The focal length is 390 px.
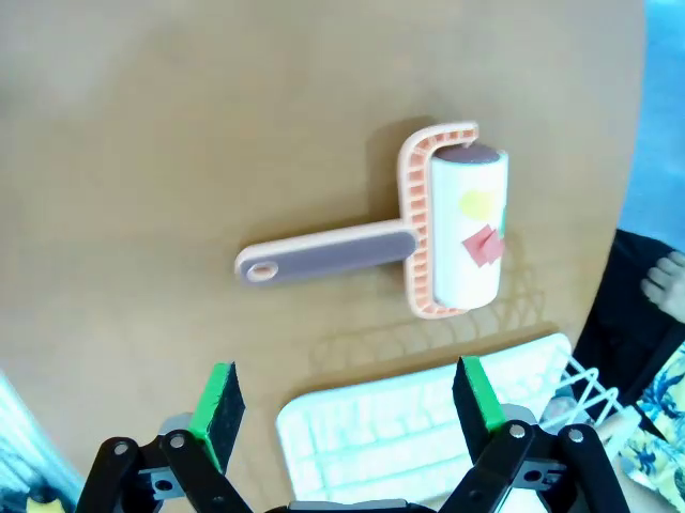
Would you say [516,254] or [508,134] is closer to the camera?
[508,134]

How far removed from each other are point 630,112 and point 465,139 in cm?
19.7

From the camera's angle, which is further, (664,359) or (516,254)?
(664,359)

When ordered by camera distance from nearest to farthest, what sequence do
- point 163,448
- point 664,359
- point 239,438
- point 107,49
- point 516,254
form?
point 163,448, point 107,49, point 516,254, point 239,438, point 664,359

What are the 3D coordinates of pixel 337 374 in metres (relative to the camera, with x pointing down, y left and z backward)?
(0.095, 0.004, -0.320)

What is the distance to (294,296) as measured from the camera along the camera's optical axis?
271 millimetres

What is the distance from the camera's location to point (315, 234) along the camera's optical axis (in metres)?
0.239

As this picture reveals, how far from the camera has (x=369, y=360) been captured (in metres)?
0.320

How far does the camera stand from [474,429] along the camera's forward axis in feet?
0.381

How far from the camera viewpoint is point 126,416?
29.1 centimetres

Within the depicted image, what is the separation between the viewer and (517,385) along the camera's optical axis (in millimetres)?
376

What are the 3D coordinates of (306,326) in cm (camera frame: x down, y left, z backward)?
(4.8, 2.6, -28.7)

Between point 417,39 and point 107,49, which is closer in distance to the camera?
point 107,49

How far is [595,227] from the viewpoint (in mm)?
315

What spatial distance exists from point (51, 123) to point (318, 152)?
16.5cm

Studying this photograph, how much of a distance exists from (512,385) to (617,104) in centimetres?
29.8

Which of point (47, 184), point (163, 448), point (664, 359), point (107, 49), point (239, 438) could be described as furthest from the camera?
point (664, 359)

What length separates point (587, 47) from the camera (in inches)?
8.88

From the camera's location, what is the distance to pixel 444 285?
254 millimetres

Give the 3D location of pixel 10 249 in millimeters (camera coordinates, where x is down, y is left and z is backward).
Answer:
(-9, 228, -196)

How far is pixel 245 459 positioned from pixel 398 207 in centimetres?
29.0

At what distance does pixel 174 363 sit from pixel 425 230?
8.28 inches

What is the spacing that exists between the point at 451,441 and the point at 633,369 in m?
0.351
